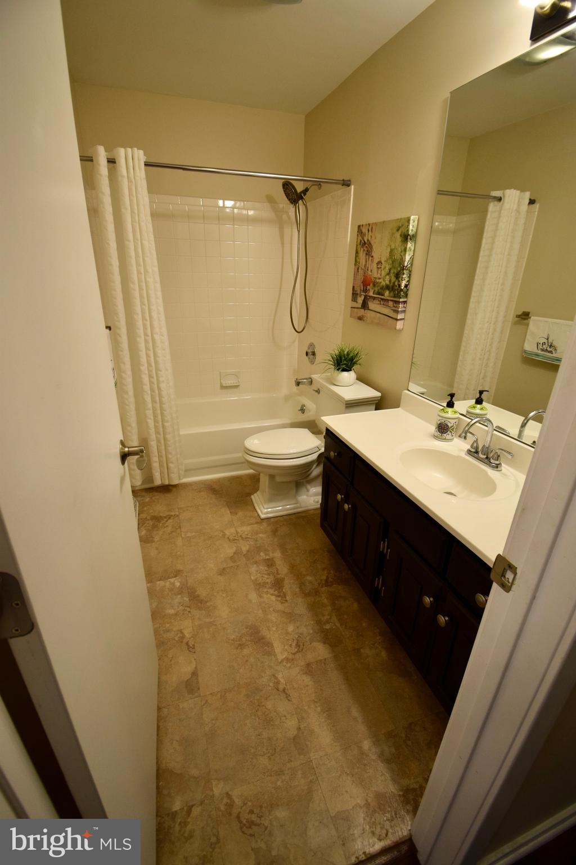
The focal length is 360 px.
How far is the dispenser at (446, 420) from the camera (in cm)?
156.9
